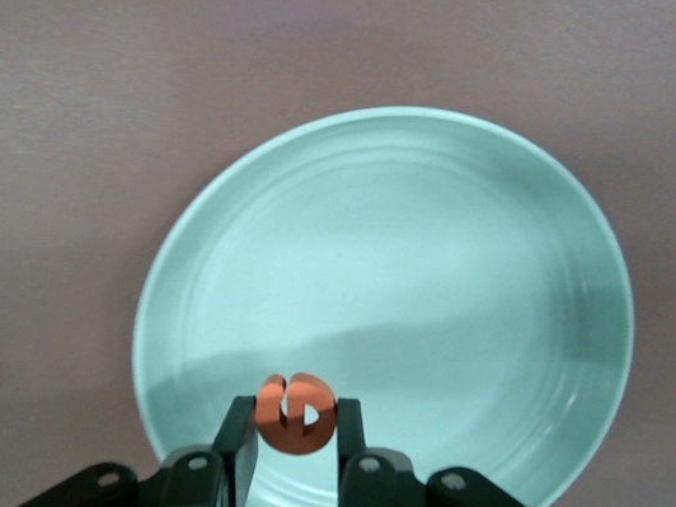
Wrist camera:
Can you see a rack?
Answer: No.
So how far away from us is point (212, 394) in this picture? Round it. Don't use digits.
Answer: Twenty-one centimetres.
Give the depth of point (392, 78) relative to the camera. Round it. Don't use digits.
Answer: Nineteen centimetres.
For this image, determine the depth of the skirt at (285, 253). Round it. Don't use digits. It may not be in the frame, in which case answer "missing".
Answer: missing
